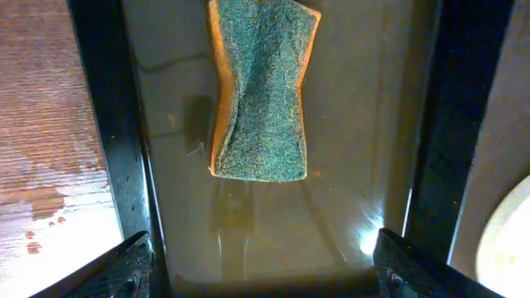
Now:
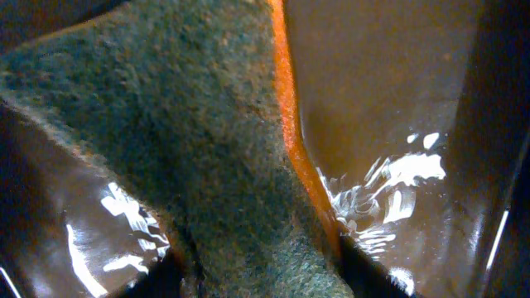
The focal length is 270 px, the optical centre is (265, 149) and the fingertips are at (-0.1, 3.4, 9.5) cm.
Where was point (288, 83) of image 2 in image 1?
[309, 52]
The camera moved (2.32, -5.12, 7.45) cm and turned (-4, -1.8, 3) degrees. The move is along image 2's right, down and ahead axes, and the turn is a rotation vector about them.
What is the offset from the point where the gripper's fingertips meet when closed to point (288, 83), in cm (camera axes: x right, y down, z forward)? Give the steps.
In image 1: (309, 52)
Lens distortion: small
Corrected for the turn = (309, 52) rotated by (4, 1.8, -3) degrees = (313, 27)
Shift in y = 27 - 83 = -56 px
Pixels from centre = 27 - 149 = -122 px
Depth = (focal length × move down - pixels from centre × move ahead) / shift = (270 × (-5.12) - (-122) × 7.45) / (-56) = (-1382.4 - (-908.9)) / (-56) = -473.5 / (-56) = 8.5 cm
Right of the camera = (x - centre x) × depth / focal length = (288 - 265) × 8.5 / 270 = 0.7 cm
Down from the camera = (y - centre y) × depth / focal length = (83 - 149) × 8.5 / 270 = -2.1 cm
Offset = (right, down, depth) - fingertips = (0.7, -2.1, 8.5) - (-0.1, 3.4, 9.5) = (0.8, -5.5, -1.0) cm
Would the fingertips close on that exact spot? no
